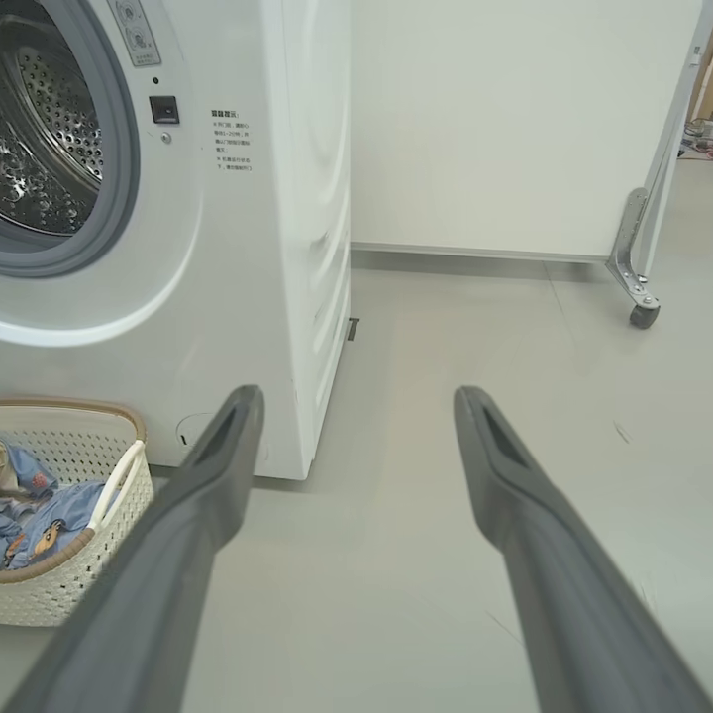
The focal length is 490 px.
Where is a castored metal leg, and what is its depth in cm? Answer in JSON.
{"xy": [645, 310], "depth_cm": 91.1}
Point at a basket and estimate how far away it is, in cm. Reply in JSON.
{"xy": [82, 437], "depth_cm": 59.1}
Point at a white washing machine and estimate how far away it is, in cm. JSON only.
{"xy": [169, 147], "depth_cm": 40.5}
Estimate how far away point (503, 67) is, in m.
0.833
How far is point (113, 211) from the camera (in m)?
0.445
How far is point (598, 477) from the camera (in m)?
0.650
